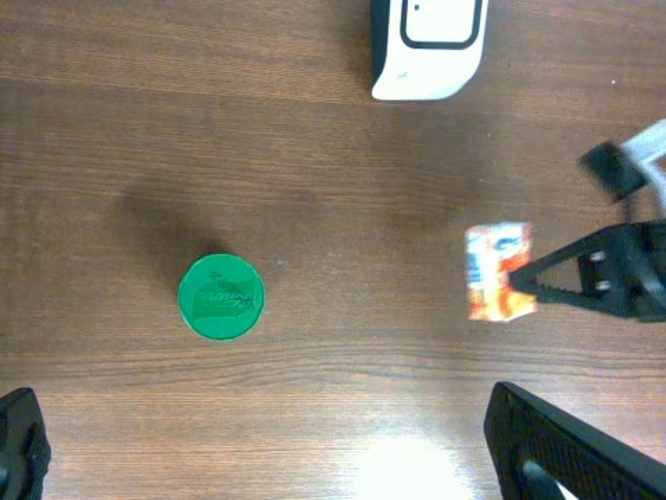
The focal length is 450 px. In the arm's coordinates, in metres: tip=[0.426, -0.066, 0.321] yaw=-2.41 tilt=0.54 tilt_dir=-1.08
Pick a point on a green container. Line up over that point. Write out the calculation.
Green container: at (221, 293)
Spot straight below the gripper: (220, 316)
Gap right in the image ≈ 0.000 m
Gap up in the image ≈ 0.017 m
Image right, in the arm's axes = (cos(yaw), sin(yaw)) = (cos(-2.41), sin(-2.41)) = (-0.744, -0.668)
Image up, in the arm's axes = (-sin(yaw), cos(yaw)) = (0.668, -0.744)
Move = gap right × image right + gap up × image up = 0.000 × (-0.744, -0.668) + 0.017 × (0.668, -0.744) = (0.011, -0.013) m
Goal = tip + move = (0.426, -0.066) + (0.011, -0.013) = (0.437, -0.079) m
Length of the move = √(0.011² + (-0.013)²) = 0.017 m
Lined up before moving (within 0.02 m)? 0.017 < 0.02, so yes
